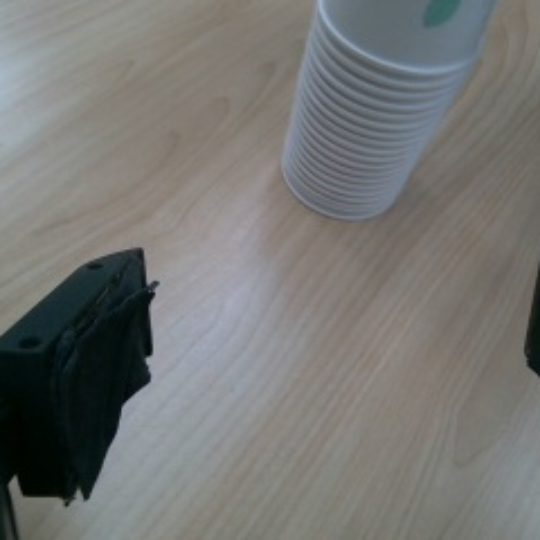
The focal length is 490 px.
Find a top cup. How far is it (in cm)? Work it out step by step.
Pixel: (417, 37)
Endpoints: (336, 38), (482, 38)
Span in the image = 482 − 336 = 146 px
Actual span ≈ 5.8 cm
Distance from the camera = focal length × actual span ÷ span in the image = 490 × 5.8 ÷ 146 = 19.5 cm
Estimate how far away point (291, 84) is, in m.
0.322
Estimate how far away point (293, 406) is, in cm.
21.8
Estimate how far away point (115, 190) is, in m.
0.259
